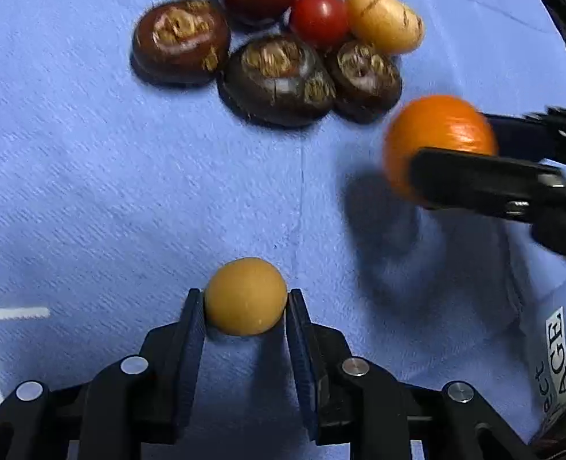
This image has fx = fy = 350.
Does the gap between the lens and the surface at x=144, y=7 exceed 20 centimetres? no
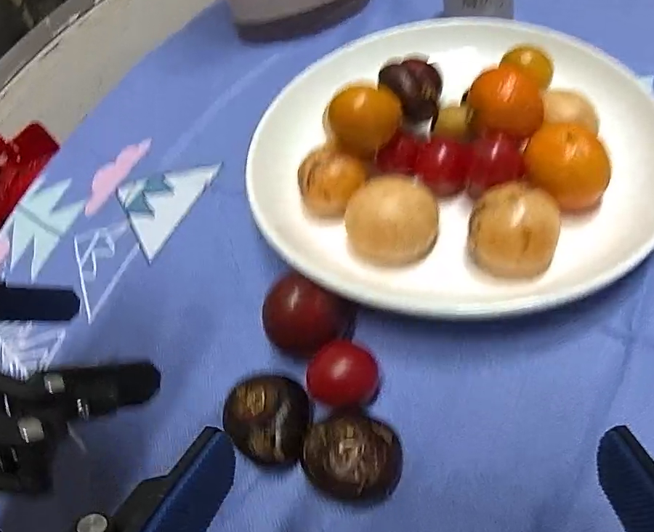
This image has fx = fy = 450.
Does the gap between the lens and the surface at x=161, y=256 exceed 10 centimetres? yes
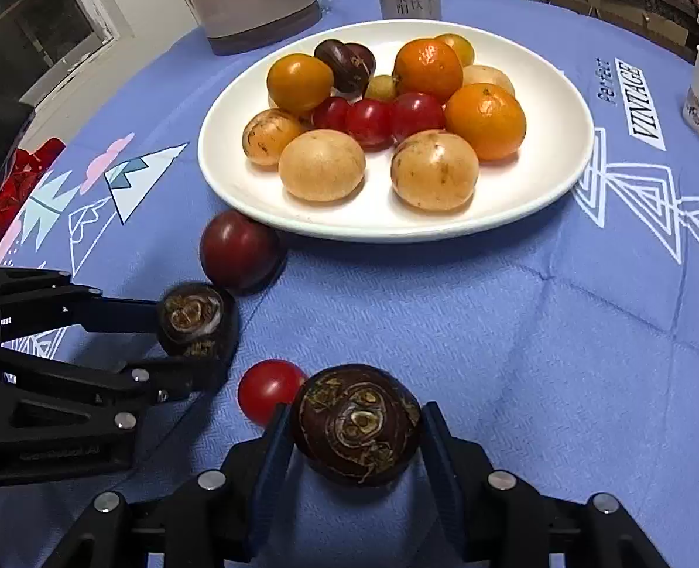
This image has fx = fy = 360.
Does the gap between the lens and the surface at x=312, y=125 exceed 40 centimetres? no
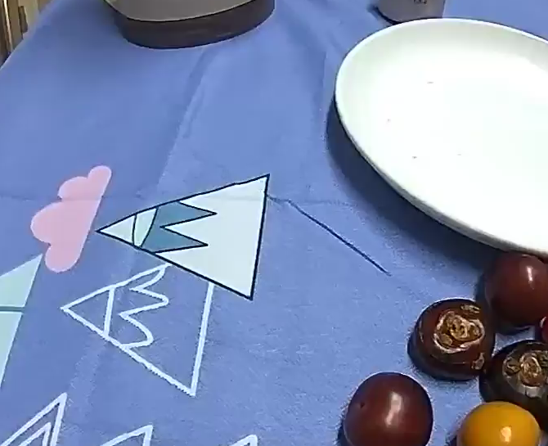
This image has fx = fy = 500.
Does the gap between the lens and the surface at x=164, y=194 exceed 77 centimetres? no
